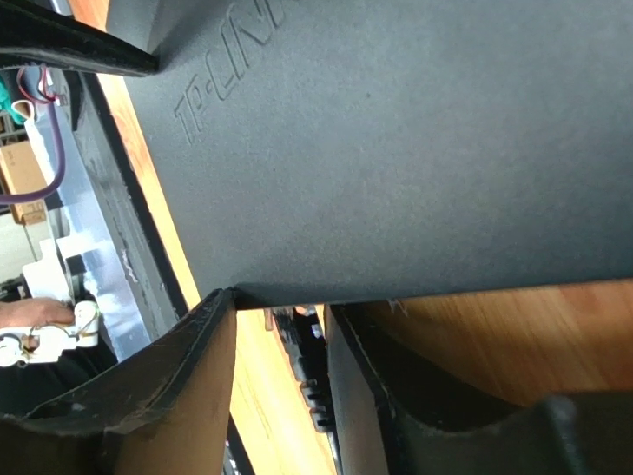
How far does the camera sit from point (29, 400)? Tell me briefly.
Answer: The range from the camera to point (29, 400) is 90.9 centimetres.
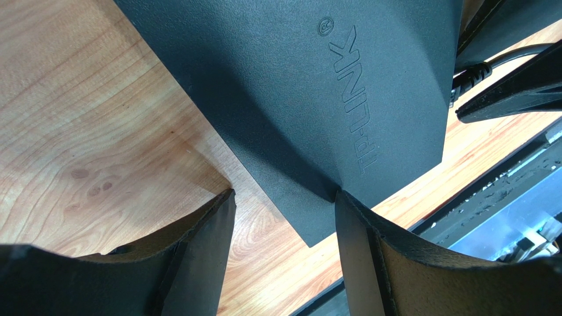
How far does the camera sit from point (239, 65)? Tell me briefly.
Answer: The range from the camera to point (239, 65) is 8.3 centimetres.
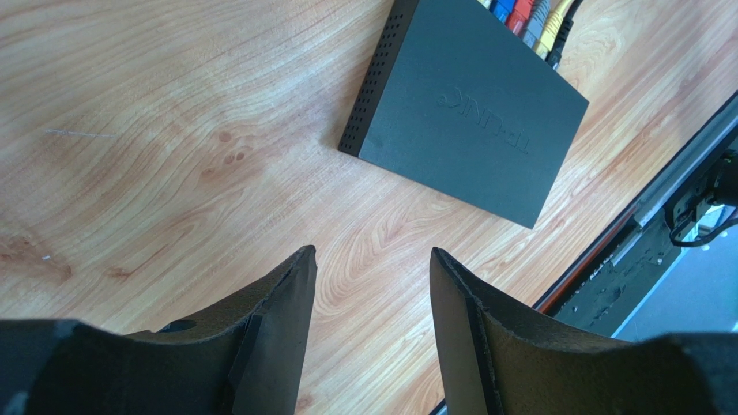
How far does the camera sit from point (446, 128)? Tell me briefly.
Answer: The range from the camera to point (446, 128) is 20.9 centimetres.
